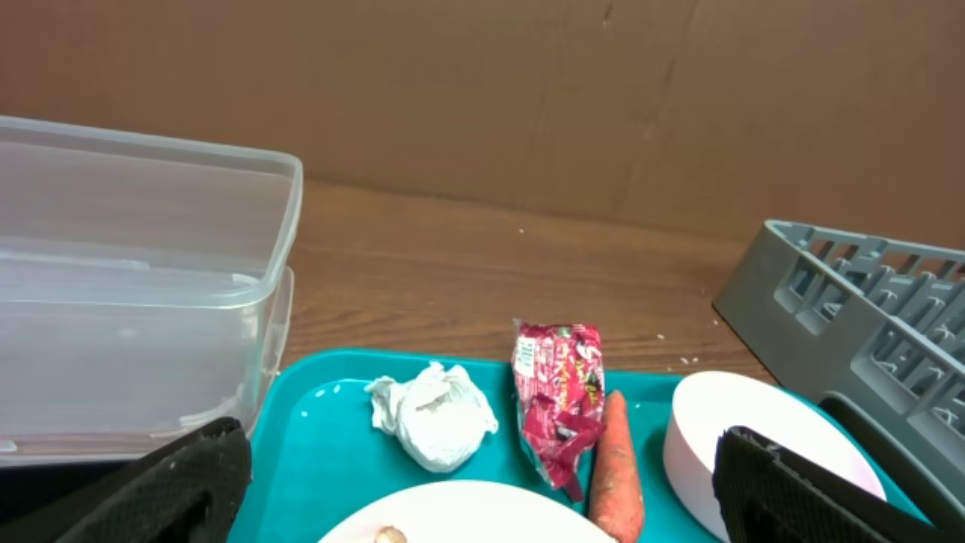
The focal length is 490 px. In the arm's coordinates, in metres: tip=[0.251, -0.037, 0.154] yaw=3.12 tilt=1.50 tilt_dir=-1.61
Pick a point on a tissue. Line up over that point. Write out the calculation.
Tissue: at (435, 420)
Spot straight below the gripper: below the image
Gap right in the image ~ 0.005 m
Gap up in the image ~ 0.132 m
Image right, in the arm's axes = (cos(yaw), sin(yaw)) = (cos(3.12), sin(3.12)) = (-1.000, 0.022)
Image up, in the arm's axes = (-sin(yaw), cos(yaw)) = (-0.022, -1.000)
Move = gap right * image right + gap up * image up = 0.005 * (-1.000, 0.022) + 0.132 * (-0.022, -1.000) = (-0.008, -0.132) m
Goal = tip + move = (0.251, -0.037) + (-0.008, -0.132) = (0.243, -0.169) m
Length of the move = sqrt((-0.008)**2 + (-0.132)**2) = 0.132 m
Lined up before the move (within 0.02 m)? 0.132 >= 0.02, so no
